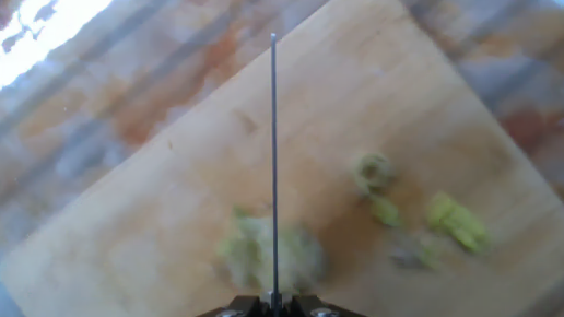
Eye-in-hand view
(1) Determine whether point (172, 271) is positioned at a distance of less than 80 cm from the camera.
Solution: Yep
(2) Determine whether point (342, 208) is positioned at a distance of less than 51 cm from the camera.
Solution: Yep
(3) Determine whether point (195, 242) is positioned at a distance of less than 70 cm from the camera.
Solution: Yep
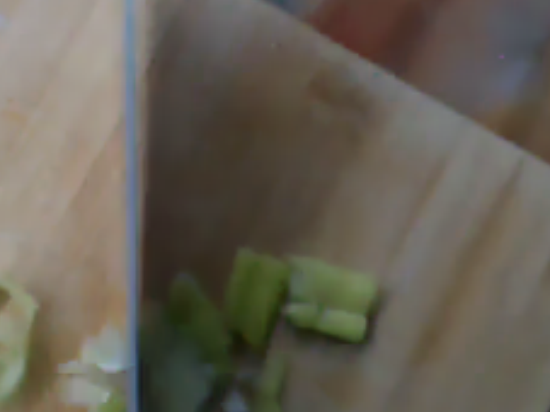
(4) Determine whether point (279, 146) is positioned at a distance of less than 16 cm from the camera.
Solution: Nope
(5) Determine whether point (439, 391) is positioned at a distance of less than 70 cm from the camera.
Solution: Yep
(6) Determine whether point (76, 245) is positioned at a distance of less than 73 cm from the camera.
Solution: Yep
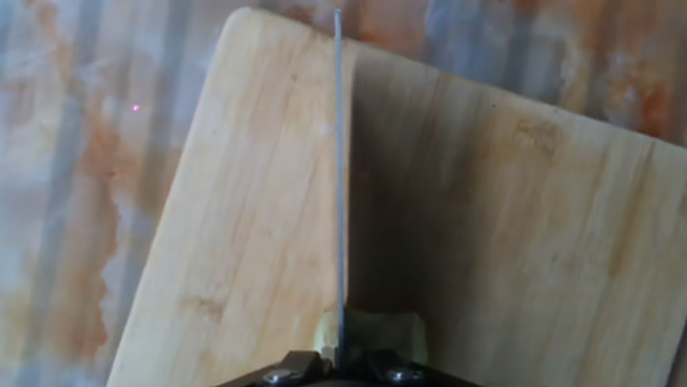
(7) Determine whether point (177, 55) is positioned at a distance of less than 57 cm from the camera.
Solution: Yep
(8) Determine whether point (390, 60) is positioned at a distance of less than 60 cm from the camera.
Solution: Yep
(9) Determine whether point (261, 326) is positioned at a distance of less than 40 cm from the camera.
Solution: Yep
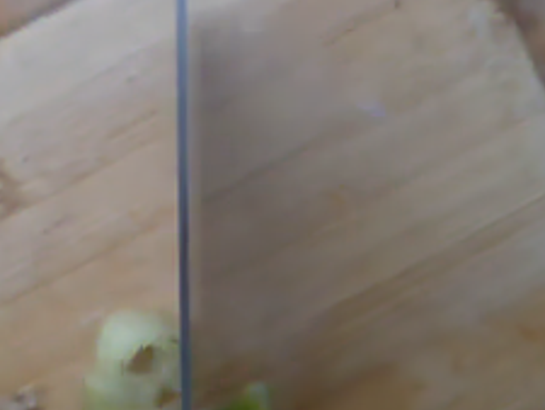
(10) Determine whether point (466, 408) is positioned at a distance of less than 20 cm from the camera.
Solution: Nope
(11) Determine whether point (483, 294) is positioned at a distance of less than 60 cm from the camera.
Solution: Yep
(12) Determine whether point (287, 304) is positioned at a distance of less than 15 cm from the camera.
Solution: Nope
